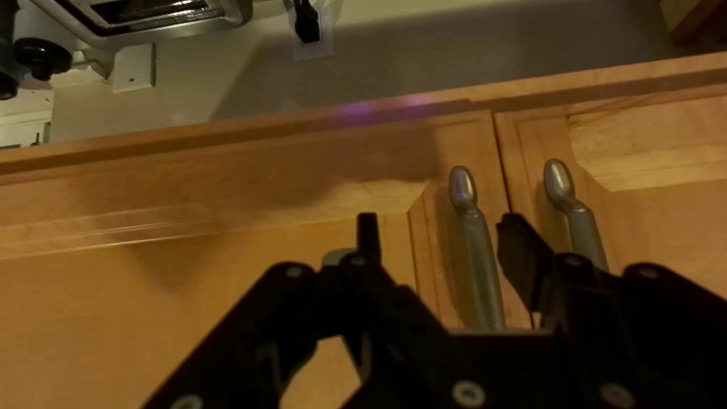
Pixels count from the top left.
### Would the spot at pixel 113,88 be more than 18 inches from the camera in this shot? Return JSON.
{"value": true}

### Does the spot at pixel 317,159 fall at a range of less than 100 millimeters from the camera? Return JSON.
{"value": false}

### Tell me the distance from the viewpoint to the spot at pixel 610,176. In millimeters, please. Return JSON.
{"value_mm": 236}

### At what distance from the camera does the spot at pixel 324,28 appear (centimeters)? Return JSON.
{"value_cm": 66.7}

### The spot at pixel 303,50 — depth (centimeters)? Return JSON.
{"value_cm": 66.1}

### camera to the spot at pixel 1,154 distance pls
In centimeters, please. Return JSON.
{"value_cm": 30.0}

